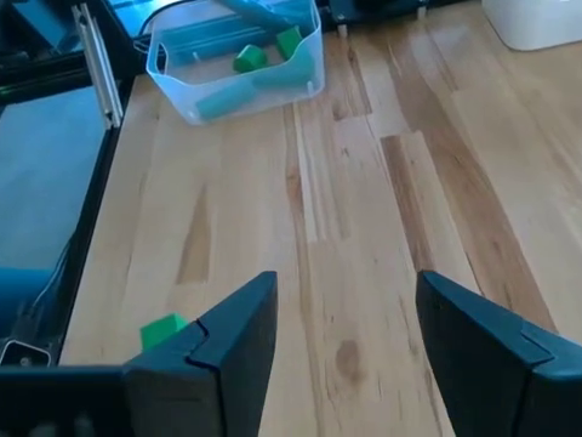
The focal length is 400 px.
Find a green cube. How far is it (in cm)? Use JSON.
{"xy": [251, 60], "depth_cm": 50.5}
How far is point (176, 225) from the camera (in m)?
0.399
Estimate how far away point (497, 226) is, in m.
0.338
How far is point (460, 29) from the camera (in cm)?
49.8
